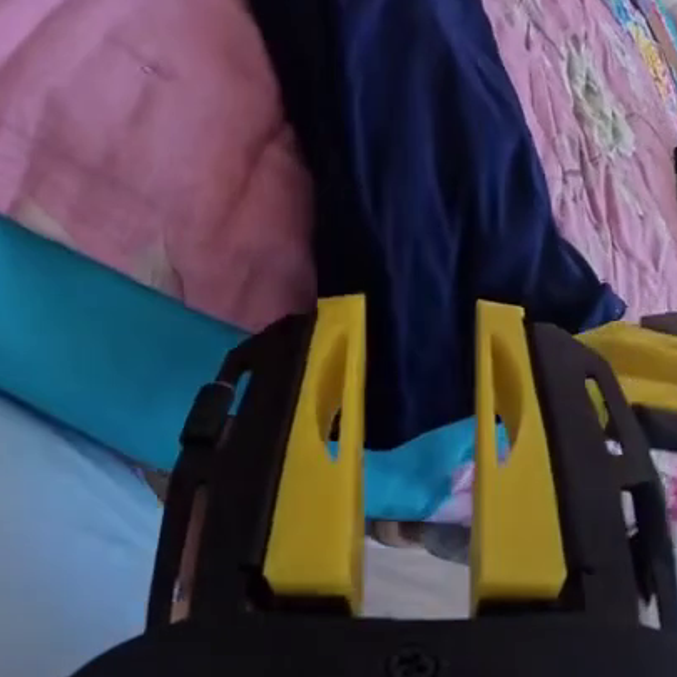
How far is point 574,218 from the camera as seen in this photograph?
1.256 feet

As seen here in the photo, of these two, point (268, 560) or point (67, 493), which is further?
point (67, 493)

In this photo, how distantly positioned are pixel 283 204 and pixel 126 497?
0.155 m

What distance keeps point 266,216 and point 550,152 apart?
311 millimetres

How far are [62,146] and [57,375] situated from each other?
0.089 metres

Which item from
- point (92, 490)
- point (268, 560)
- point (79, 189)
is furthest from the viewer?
point (92, 490)

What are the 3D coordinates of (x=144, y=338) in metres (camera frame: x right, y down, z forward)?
(-0.081, 0.001, 0.191)

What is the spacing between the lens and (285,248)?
0.215 meters

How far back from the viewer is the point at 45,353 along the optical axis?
17.3 centimetres

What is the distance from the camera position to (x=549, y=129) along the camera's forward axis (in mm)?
392

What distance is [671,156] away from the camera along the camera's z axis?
706 millimetres

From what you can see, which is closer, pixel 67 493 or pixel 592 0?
pixel 67 493

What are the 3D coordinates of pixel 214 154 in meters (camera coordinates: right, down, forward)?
(-0.056, -0.078, 0.193)

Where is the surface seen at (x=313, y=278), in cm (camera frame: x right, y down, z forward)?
(-1.2, -2.8, 22.5)

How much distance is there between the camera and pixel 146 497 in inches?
8.49

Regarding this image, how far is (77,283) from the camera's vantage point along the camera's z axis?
0.173 meters

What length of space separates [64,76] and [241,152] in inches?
3.30

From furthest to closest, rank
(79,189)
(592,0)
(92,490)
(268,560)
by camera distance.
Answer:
(592,0) → (92,490) → (79,189) → (268,560)

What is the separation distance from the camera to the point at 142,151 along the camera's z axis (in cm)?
17.4

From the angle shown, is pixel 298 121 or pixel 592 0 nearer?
pixel 298 121

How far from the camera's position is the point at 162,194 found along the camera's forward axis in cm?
18.1

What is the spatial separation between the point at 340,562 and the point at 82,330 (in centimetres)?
15.6

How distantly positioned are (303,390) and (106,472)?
15.9cm
